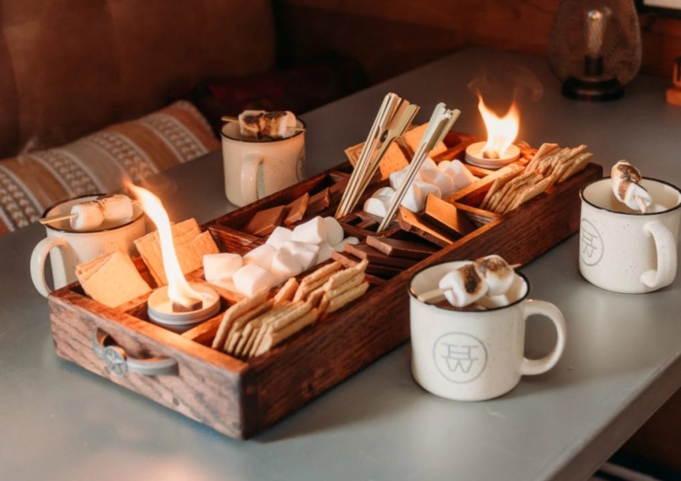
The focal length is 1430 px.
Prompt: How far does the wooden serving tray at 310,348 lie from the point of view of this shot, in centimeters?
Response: 111.6

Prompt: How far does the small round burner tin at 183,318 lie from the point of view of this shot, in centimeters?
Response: 115.4

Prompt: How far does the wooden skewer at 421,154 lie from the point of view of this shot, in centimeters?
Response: 130.7

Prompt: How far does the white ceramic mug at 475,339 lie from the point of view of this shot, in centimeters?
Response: 109.4

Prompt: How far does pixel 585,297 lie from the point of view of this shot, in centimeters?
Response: 128.7

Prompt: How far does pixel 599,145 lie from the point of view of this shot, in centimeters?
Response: 166.9

